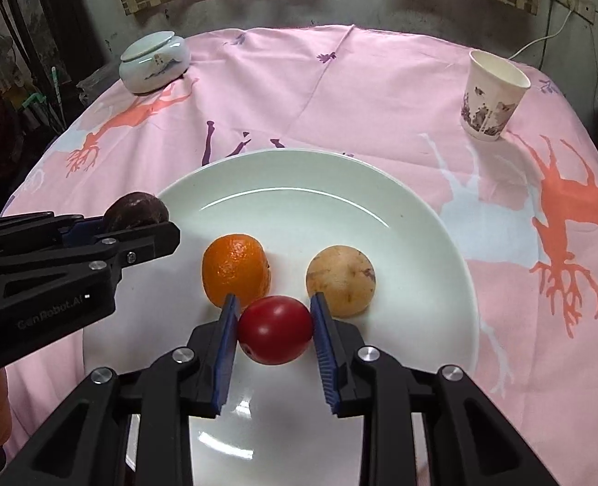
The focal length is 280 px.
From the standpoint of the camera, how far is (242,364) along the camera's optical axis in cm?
16.3

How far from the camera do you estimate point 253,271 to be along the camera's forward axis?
155 millimetres

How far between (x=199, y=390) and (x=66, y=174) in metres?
0.417

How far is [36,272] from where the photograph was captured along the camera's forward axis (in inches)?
2.50

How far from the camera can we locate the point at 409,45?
0.360 meters

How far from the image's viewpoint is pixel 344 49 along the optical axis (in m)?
0.362

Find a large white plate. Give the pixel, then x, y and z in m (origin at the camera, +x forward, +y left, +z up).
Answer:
(304,187), at (0.213, -0.004, 0.042)

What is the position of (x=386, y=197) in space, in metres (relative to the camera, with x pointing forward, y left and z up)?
(0.191, -0.062, 0.032)

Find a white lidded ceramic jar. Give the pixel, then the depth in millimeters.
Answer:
[155,61], 348 millimeters

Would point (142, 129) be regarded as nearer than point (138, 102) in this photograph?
Yes

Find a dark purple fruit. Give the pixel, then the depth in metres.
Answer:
[136, 213], 0.131 metres

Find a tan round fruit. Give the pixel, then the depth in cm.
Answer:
[341,282], 15.2 cm

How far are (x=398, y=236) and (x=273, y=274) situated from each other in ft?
0.294

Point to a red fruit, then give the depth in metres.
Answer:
(275, 330), 0.103 metres

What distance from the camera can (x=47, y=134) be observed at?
1401 millimetres

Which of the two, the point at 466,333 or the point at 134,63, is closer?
the point at 466,333

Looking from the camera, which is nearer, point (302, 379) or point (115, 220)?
point (115, 220)

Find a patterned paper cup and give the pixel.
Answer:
[492, 98]

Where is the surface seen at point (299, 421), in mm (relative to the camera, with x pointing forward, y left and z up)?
(142, -2, -105)

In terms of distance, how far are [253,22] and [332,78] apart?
827 millimetres

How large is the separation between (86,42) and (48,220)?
1644 millimetres

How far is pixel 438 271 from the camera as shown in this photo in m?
0.162

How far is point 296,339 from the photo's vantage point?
4.13 inches
